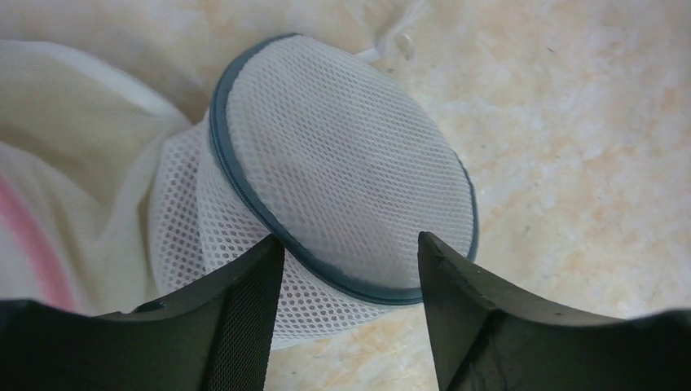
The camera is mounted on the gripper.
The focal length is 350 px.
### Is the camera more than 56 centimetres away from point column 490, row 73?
no

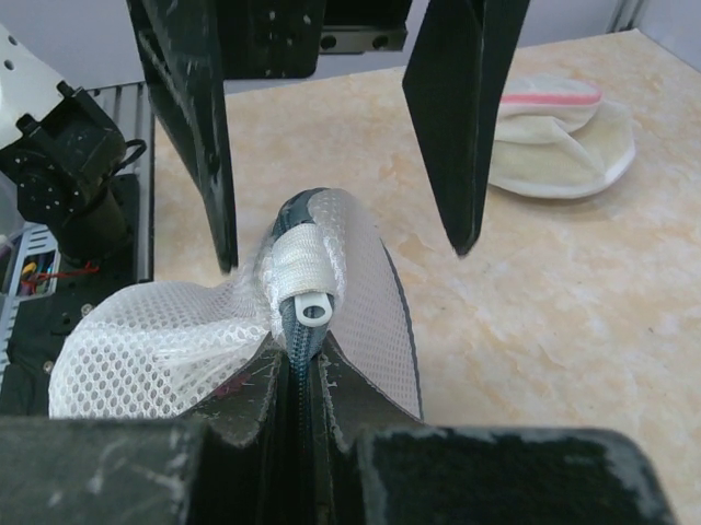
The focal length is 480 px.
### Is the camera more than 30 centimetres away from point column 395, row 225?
yes

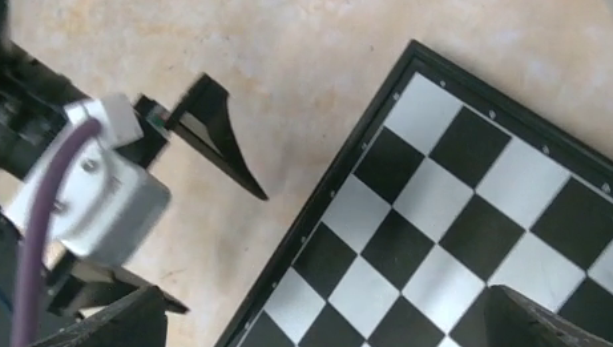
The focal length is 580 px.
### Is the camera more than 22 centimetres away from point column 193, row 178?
yes

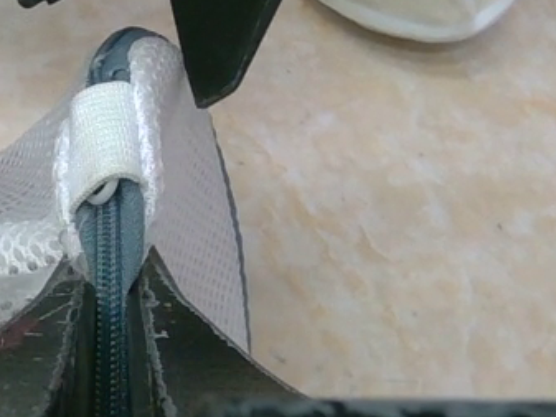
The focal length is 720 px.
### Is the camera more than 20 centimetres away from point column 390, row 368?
yes

